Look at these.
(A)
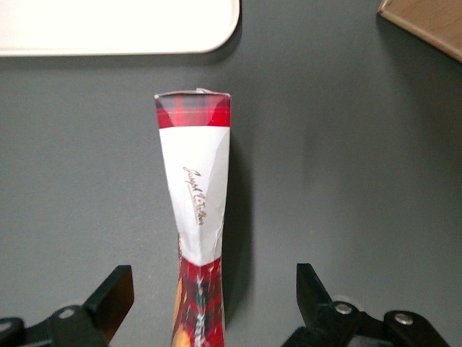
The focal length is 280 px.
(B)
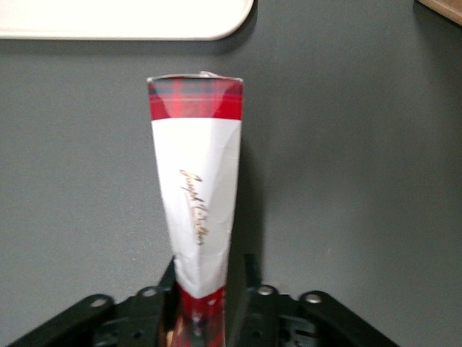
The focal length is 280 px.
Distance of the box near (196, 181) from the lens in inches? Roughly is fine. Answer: 4 inches
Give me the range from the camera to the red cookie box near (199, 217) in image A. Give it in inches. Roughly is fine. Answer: 6 inches
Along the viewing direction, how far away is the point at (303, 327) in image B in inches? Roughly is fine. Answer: 4 inches
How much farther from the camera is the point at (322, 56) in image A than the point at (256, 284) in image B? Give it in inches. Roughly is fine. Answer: 5 inches
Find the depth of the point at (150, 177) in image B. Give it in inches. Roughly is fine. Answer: 9 inches
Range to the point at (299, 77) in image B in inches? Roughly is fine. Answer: 8 inches
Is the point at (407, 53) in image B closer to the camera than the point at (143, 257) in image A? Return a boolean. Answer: True
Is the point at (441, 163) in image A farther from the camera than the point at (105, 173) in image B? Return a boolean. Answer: True
